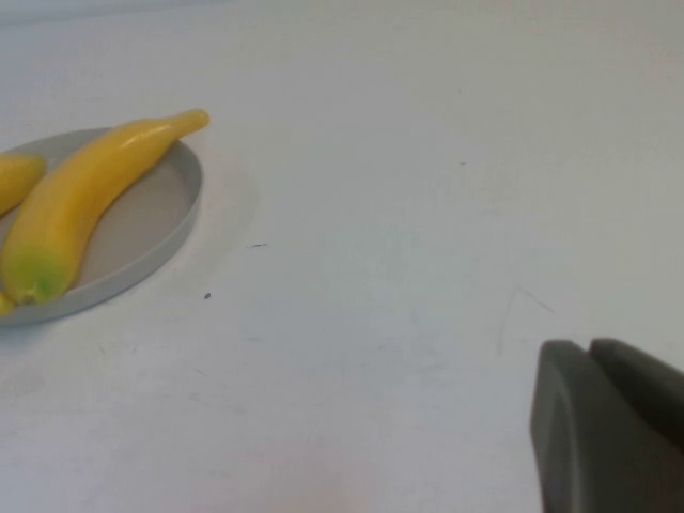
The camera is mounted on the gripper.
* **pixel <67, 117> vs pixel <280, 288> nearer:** pixel <280, 288>
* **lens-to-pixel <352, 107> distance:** 18.0 inches
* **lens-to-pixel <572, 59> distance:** 19.1 inches
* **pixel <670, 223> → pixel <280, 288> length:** 8.0 inches
